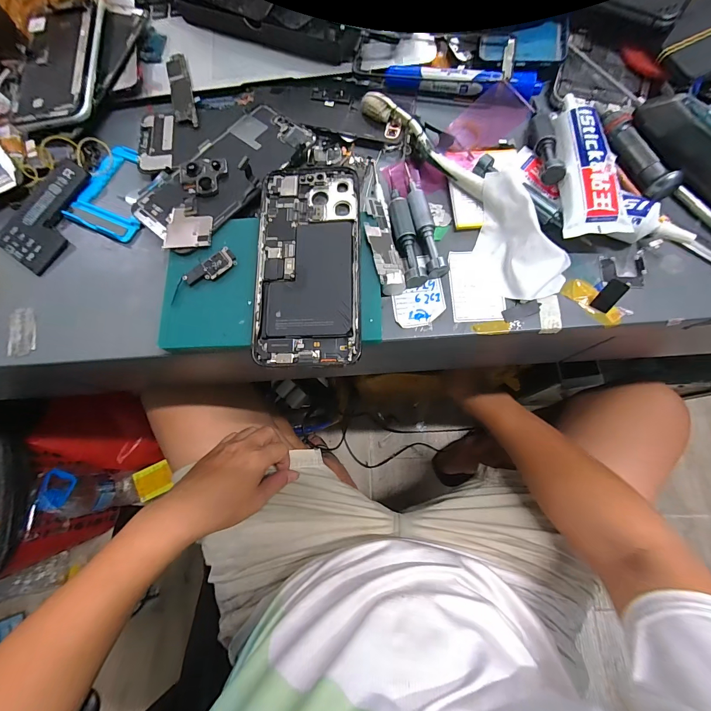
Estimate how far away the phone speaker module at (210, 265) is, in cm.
25.7
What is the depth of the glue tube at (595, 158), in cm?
26.2
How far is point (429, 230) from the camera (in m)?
0.26
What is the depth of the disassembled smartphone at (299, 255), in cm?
25.2
